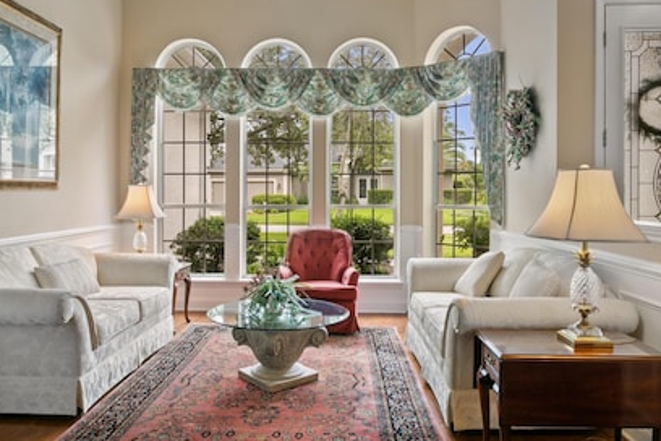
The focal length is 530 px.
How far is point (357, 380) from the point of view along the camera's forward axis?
371 centimetres

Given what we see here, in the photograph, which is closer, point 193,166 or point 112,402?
point 112,402

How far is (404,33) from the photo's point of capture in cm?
566

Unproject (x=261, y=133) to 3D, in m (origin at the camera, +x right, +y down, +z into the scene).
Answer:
(-0.77, -0.98, 5.92)

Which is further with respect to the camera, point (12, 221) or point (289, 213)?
point (289, 213)

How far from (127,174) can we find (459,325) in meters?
4.25

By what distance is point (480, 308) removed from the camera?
282cm

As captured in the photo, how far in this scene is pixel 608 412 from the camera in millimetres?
2287

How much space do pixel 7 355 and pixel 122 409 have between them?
71cm

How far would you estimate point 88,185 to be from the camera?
16.6ft

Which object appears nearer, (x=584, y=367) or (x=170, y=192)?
(x=584, y=367)

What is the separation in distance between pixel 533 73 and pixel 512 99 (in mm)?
296

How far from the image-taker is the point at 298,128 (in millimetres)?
5915

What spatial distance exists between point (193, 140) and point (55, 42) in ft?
6.15

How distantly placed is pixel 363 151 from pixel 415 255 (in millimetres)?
1266

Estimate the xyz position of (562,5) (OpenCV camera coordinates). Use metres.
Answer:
(1.55, -1.44, 3.52)

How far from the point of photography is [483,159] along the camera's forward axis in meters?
4.98

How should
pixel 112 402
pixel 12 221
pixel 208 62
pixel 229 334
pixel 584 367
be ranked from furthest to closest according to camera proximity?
pixel 208 62
pixel 229 334
pixel 12 221
pixel 112 402
pixel 584 367

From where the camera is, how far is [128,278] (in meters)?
4.67

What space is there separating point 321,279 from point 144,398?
88.7 inches

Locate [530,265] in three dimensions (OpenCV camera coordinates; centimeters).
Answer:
(133, 29, 357)

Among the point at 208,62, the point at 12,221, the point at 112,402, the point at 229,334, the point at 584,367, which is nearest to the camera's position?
the point at 584,367

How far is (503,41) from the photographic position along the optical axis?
4786 millimetres
